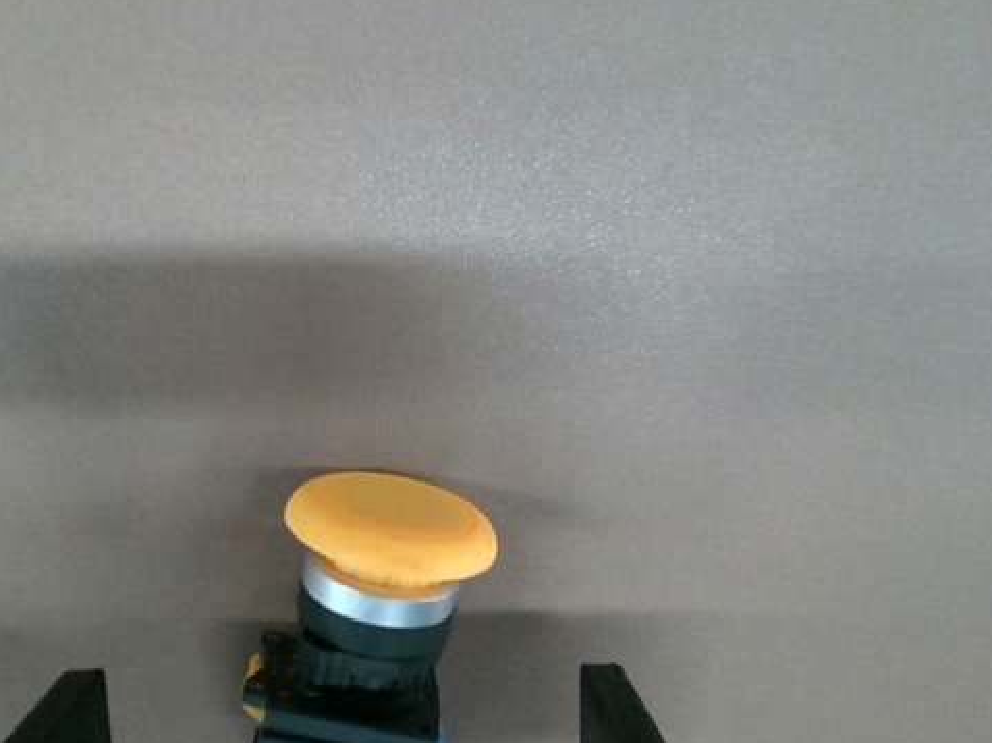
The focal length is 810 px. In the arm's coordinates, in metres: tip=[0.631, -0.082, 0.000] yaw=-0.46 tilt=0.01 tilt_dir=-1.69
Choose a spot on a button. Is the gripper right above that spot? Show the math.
Button: at (370, 669)
Spot straight below the gripper: (343, 681)
Offset right in the picture ≈ 0.006 m
Offset up in the picture ≈ 0.011 m
Picture right, in the arm's axes = (cos(yaw), sin(yaw)) = (cos(-0.46), sin(-0.46)) = (0.896, -0.444)
Picture up, in the arm's axes = (-sin(yaw), cos(yaw)) = (0.444, 0.896)
Move = offset right × picture right + offset up × picture up = 0.006 × (0.896, -0.444) + 0.011 × (0.444, 0.896) = (0.010, 0.007) m
Target = tip + move = (0.631, -0.082) + (0.010, 0.007) = (0.641, -0.075) m
Distance to move = √(0.010² + 0.007²) = 0.012 m
Lined up (within 0.02 m)? 0.012 < 0.02, so yes
